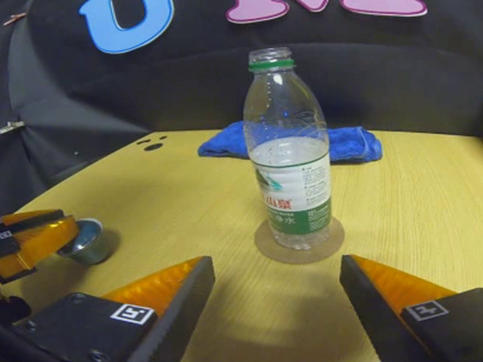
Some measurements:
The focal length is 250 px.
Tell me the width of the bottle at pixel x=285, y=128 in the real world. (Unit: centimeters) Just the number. 6.0
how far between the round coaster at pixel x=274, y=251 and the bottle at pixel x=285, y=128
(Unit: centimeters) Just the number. 14.3
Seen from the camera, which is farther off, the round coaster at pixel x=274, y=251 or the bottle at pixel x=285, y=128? round coaster
